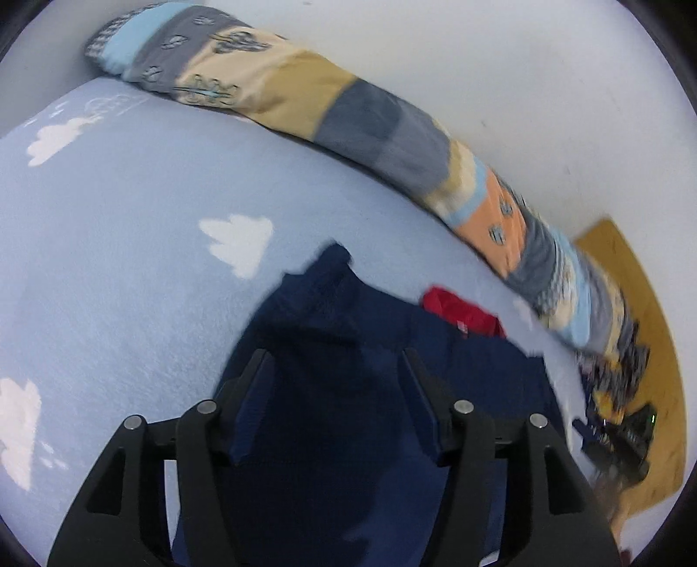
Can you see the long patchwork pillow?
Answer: Yes.
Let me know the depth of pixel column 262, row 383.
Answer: ~95 mm.
